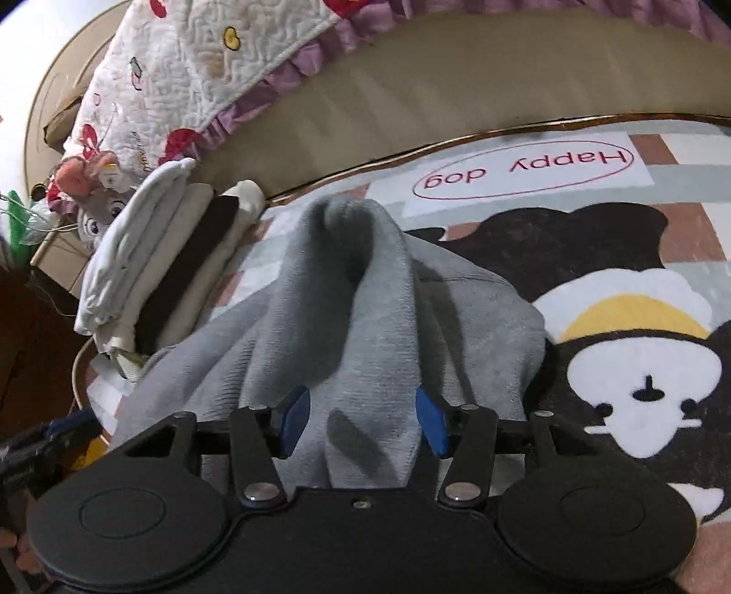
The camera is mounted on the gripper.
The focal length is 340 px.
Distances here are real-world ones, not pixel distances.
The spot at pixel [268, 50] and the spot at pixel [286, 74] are 4.8 cm apart.
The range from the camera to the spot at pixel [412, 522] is 5.1 cm.
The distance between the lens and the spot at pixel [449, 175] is 37.2 cm.
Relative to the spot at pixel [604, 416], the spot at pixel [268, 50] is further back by 20.1 cm.
